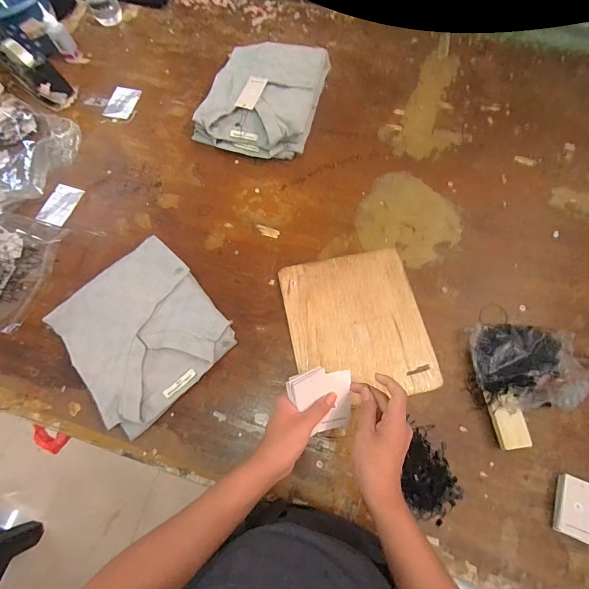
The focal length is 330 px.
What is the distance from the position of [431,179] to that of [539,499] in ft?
2.06

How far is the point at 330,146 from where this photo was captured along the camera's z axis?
78.1 centimetres

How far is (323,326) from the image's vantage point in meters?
0.64

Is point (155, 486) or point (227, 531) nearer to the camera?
point (227, 531)

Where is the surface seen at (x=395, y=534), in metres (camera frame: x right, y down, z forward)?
(0.105, 0.251, 0.351)

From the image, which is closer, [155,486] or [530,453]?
[530,453]

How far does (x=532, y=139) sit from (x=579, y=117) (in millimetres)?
141

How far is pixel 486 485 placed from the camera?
1.767ft

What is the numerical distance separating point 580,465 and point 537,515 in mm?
108

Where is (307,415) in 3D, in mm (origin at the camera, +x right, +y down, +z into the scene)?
(17, 153, 426)

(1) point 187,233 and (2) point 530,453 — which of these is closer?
(2) point 530,453

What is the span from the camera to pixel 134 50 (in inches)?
36.29

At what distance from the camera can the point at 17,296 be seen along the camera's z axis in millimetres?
682

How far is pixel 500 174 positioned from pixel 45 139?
3.458 ft

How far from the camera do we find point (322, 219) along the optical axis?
28.54 inches

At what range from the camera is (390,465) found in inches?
14.97

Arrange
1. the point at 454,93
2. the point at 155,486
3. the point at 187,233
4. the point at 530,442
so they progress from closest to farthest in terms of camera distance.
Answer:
the point at 530,442, the point at 187,233, the point at 454,93, the point at 155,486

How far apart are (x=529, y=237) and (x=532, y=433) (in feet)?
1.25

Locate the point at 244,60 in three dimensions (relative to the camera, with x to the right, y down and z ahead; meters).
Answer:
(-0.120, -0.559, 0.798)

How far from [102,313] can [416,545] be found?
0.60m

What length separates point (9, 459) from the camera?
1264mm

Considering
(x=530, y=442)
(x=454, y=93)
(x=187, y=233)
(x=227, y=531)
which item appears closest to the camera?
(x=227, y=531)

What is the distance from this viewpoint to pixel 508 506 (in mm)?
526
